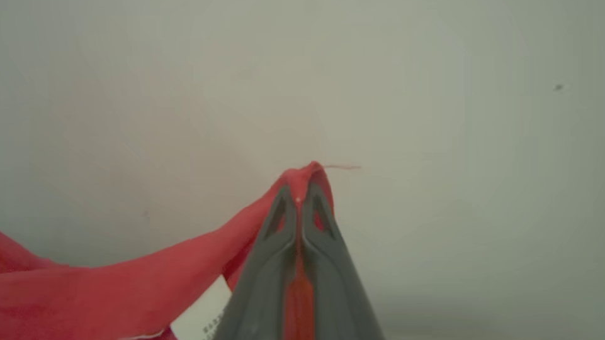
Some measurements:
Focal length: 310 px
**Question:** the point at (40, 53) further than 70 cm from cam
**Answer:** nope

**Question:** the point at (454, 257) further than 20 cm from cam
**Answer:** yep

**Question:** the point at (415, 296) further than 70 cm from cam
**Answer:** nope

